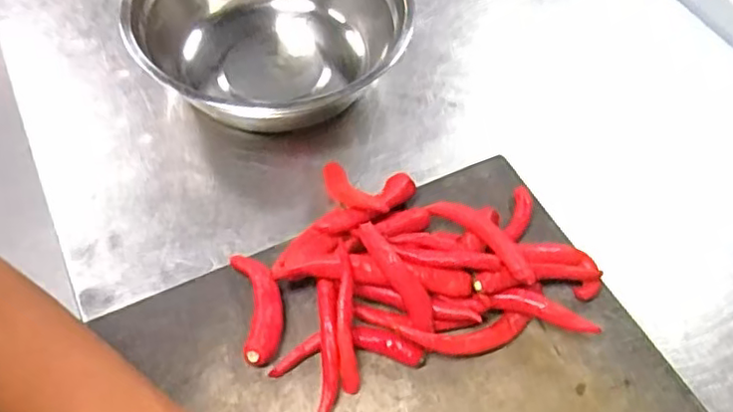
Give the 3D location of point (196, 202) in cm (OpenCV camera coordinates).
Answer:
(-14.3, -0.3, 54.3)

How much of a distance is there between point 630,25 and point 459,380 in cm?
48.0

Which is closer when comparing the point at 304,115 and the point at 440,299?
the point at 440,299

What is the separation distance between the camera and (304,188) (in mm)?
555

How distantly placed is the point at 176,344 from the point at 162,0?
0.355 metres

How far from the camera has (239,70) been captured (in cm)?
64.4

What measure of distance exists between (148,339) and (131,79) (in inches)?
10.88

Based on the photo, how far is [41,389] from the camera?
0.316 m

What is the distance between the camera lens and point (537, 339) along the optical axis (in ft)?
1.535

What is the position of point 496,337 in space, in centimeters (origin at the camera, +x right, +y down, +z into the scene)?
(9.3, 9.4, 45.9)

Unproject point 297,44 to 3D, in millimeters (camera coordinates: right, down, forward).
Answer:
(-73, -170, 677)

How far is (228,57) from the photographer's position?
2.094 ft

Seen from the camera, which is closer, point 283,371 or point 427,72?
point 283,371

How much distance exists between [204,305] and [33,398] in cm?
16.3

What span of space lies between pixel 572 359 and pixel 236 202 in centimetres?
29.2

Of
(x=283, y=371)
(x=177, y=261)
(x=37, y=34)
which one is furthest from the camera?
(x=37, y=34)

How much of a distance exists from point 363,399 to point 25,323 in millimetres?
218

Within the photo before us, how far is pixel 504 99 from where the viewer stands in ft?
2.124

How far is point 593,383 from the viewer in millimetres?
456

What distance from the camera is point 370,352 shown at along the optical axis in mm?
453

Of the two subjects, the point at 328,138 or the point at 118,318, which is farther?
the point at 328,138

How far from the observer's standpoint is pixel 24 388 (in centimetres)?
31.4

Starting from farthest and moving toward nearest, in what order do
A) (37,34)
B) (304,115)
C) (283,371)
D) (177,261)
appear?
(37,34) → (304,115) → (177,261) → (283,371)
